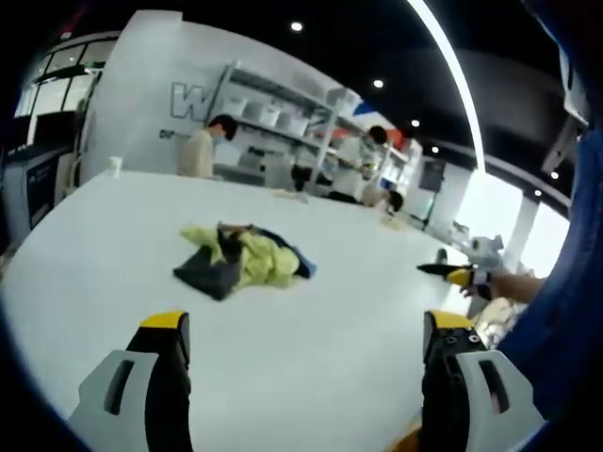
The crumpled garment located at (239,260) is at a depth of 350 millimeters.
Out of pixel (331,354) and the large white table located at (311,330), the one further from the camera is the large white table located at (311,330).
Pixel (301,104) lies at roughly 2592 millimeters from the camera.
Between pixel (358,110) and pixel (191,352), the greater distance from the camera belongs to pixel (358,110).
